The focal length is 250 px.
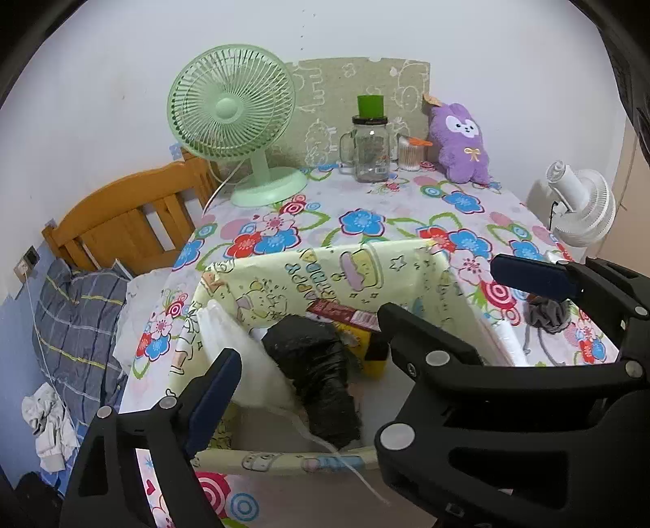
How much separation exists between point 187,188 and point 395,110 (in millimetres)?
571

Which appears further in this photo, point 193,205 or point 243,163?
point 193,205

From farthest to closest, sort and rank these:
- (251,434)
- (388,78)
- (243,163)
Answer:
(243,163) > (388,78) > (251,434)

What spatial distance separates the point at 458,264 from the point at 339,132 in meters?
0.44

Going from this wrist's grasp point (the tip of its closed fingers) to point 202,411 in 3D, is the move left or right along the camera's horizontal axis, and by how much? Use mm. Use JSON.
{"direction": "left", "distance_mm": 44}

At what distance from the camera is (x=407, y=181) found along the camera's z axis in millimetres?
481

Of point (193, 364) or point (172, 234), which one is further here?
point (172, 234)

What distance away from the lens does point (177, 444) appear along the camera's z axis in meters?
0.05

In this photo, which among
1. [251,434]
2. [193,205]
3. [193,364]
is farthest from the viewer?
[193,205]

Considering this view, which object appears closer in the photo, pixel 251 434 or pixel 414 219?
pixel 251 434

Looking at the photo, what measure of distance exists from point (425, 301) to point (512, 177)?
747mm

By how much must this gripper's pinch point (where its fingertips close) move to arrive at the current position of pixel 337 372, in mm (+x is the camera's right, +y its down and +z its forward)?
(7, 27, 35)

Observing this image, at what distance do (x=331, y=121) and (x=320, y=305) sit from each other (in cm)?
50.8

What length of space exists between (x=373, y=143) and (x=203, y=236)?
14.49 inches

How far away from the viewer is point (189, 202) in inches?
24.11

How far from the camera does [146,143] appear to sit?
0.46m

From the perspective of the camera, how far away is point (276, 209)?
44.4 cm

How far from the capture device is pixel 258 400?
0.497 ft

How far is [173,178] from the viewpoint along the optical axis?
529 mm

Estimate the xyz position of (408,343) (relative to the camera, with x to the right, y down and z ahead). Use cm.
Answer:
(2.8, 2.1, 8.3)

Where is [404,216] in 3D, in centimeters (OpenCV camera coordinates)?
(12.7, -11.0, 38.6)

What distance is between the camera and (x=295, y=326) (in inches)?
7.18

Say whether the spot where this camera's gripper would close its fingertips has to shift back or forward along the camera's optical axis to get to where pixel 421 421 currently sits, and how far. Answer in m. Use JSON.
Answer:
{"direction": "back", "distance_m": 0.079}

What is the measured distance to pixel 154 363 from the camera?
0.24m

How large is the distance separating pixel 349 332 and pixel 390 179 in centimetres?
42.0

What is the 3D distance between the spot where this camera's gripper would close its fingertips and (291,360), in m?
0.05

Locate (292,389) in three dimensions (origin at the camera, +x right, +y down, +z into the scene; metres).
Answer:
(-0.026, 0.078, 0.173)
